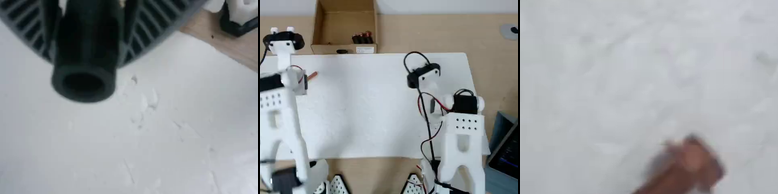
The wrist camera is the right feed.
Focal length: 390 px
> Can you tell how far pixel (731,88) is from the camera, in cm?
23 cm
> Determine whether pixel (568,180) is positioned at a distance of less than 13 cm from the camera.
no
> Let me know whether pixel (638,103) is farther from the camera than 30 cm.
no
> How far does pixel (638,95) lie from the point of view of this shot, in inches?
9 in
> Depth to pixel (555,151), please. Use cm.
23 cm
